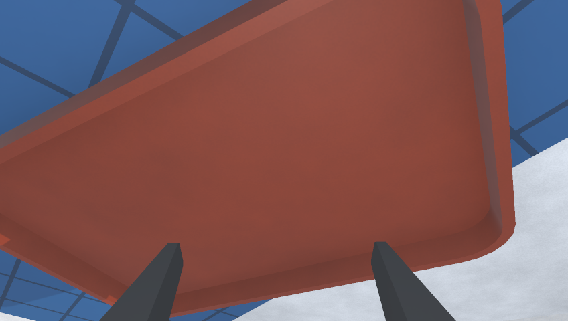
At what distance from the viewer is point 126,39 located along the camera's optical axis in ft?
0.416

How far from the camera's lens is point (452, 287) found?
0.257 metres

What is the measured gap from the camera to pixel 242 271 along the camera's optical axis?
24.3 cm

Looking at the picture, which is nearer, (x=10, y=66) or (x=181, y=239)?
(x=10, y=66)

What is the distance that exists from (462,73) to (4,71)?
18.2cm

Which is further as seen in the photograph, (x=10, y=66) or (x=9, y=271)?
(x=9, y=271)

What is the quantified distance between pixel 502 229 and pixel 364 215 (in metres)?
0.068

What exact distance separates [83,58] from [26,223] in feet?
0.448

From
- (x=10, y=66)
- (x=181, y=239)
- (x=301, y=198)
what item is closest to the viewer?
(x=10, y=66)

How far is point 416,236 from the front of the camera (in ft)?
0.673

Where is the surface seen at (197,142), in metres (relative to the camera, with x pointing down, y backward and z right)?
(-0.008, -0.158, -0.040)

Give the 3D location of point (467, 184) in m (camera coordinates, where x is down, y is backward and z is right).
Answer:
(0.012, -0.171, 0.093)

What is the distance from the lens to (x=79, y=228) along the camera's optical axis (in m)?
0.211

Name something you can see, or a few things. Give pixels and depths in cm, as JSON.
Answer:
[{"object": "tray", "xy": [274, 154], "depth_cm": 16.1}]

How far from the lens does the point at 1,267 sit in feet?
0.846

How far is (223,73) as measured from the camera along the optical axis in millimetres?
132

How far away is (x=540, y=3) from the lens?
0.371 feet

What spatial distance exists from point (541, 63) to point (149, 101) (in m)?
0.155
